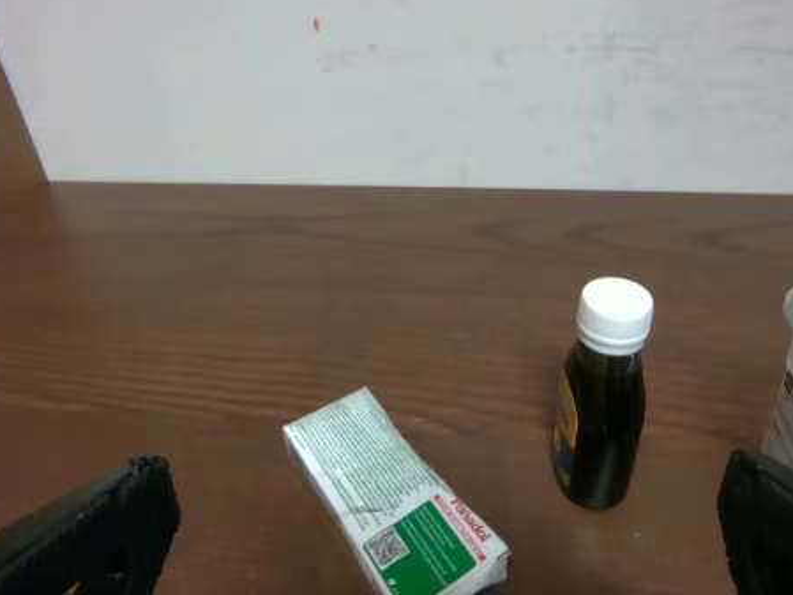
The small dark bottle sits 6.5 inches from the gripper's fingertips.
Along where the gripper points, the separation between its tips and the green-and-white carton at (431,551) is 3.4 inches.
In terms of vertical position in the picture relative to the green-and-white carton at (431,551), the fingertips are further up.
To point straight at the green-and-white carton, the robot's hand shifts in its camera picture down.
